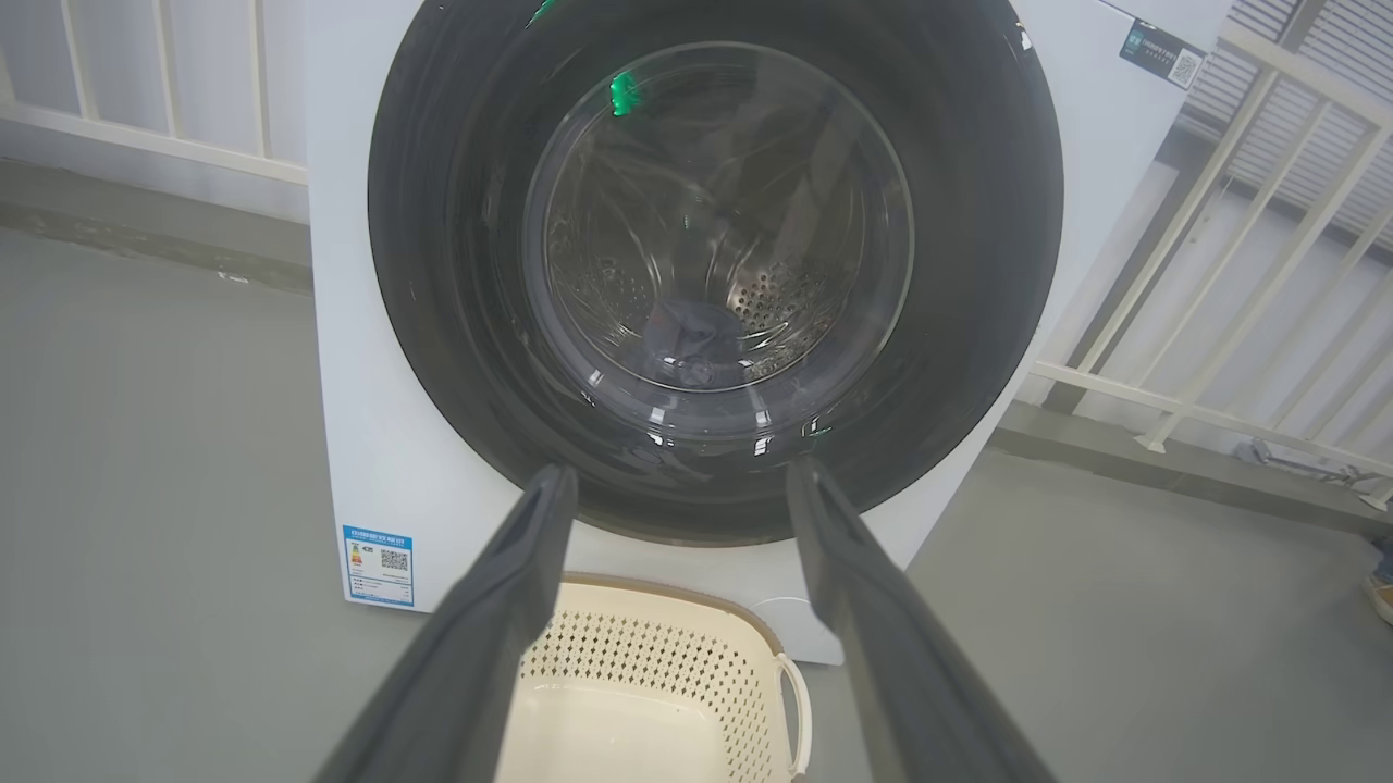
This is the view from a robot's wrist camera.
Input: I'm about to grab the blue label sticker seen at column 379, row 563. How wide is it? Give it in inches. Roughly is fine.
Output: roughly 3in
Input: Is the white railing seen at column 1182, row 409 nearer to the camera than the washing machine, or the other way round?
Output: the washing machine
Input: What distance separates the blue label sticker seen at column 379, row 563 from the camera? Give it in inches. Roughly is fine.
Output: roughly 21in
